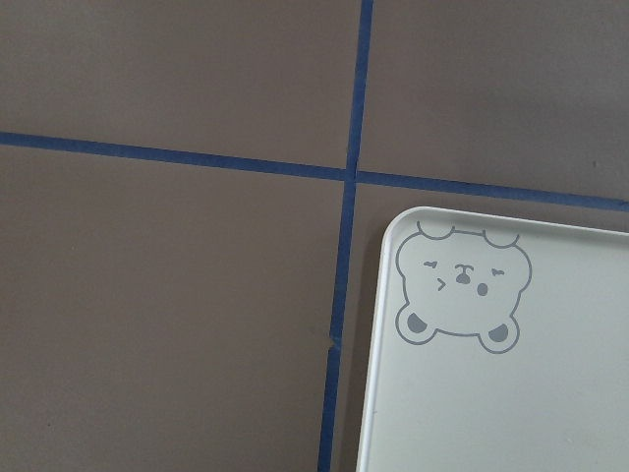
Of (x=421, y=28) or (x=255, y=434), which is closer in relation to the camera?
(x=255, y=434)

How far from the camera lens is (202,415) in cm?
35.9

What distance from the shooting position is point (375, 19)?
382mm

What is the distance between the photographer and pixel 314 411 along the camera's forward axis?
363 mm

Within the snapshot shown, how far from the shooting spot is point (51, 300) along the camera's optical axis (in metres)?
0.357

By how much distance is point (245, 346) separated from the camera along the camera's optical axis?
1.192 feet

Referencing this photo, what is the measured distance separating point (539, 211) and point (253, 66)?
26.6cm

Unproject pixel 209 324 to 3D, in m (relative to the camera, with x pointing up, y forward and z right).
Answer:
(-0.068, 0.363, -0.083)

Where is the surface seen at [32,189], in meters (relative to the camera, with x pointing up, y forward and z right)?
(0.039, 0.360, -0.223)

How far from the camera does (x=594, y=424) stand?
37.3cm

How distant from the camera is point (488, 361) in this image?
370mm

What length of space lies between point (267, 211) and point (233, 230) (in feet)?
0.103

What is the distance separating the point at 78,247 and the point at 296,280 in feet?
0.571

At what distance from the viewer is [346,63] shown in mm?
379

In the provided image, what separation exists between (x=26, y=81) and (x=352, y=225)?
28.6cm

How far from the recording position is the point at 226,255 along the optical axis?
366mm

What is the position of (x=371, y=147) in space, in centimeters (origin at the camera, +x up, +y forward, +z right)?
(7.5, 37.7, 4.6)

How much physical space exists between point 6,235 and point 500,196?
0.399 meters

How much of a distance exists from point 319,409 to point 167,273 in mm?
162

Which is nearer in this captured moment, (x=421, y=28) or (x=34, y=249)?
(x=34, y=249)
